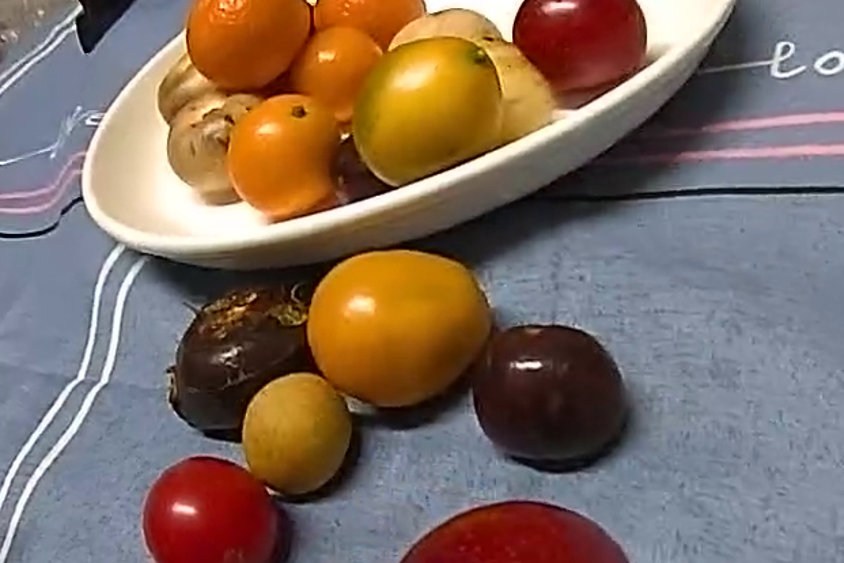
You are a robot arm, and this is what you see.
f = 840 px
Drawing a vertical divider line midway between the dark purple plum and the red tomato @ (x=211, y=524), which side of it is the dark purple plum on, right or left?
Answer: Right.
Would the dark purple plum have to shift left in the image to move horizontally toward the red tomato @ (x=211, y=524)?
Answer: Yes.
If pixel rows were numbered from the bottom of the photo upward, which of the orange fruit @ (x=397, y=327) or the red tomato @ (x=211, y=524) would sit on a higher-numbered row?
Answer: The orange fruit.
